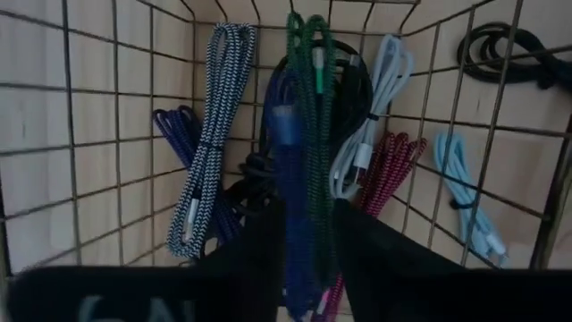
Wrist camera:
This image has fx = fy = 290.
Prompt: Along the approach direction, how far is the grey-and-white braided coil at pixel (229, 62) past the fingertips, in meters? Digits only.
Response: 0.119

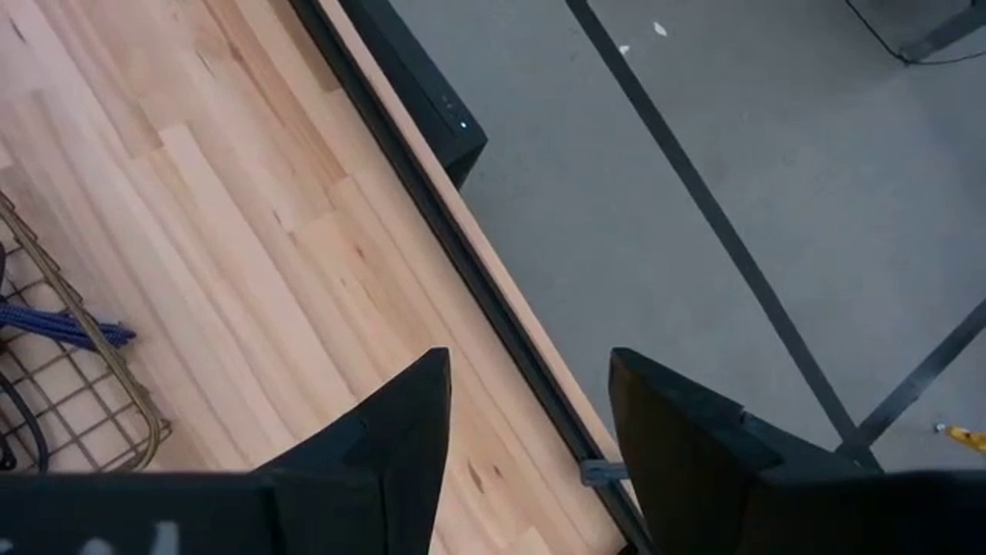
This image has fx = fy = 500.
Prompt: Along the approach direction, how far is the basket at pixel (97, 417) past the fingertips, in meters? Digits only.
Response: 0.212

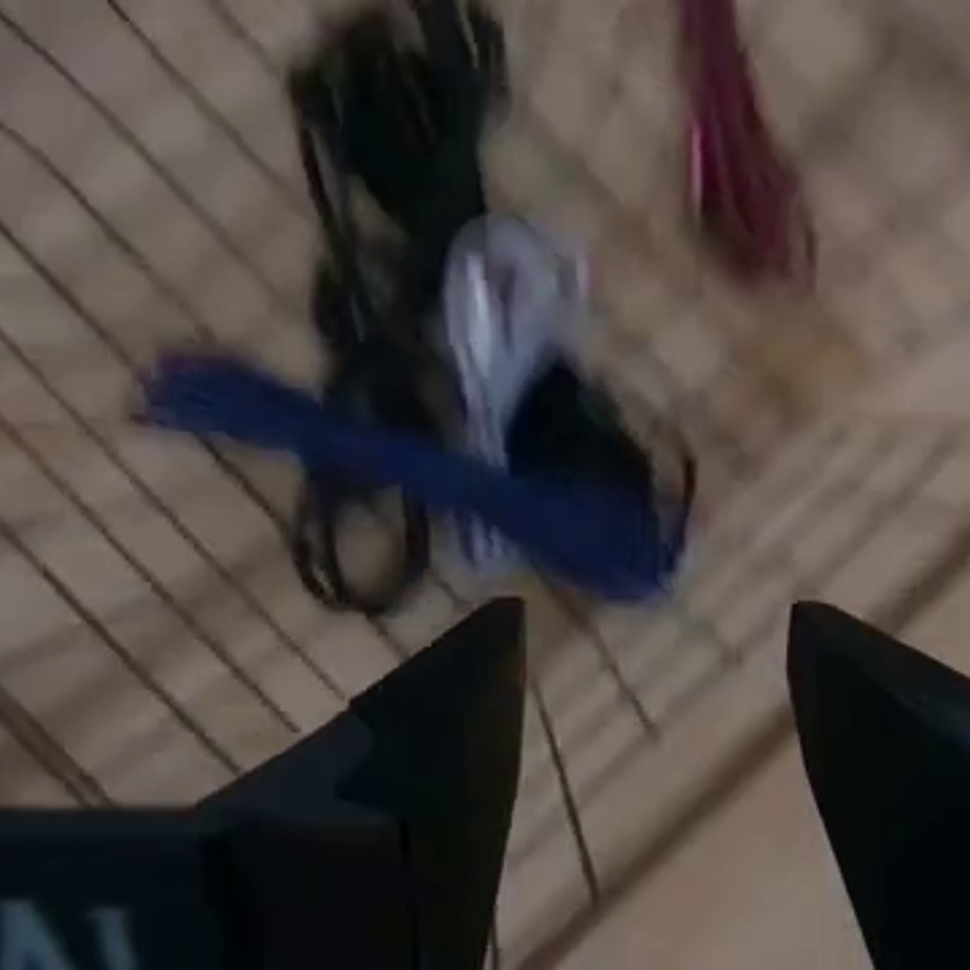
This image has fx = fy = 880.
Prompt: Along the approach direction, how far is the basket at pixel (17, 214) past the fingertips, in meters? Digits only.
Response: 0.204

